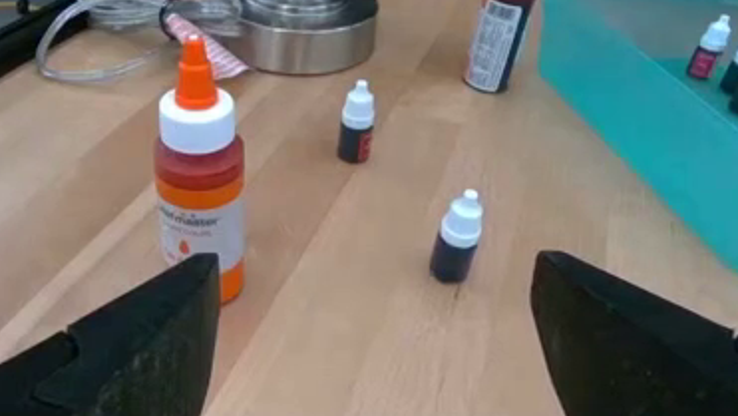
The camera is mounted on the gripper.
Would a 500 millimeters advance of the TCP along its approach vector fall short of the tiny bottle @ (361,102)? Answer: no
Fingertips to the orange-topped bottle @ (195,146), what's the distance in millimeters? Answer: about 139 millimeters
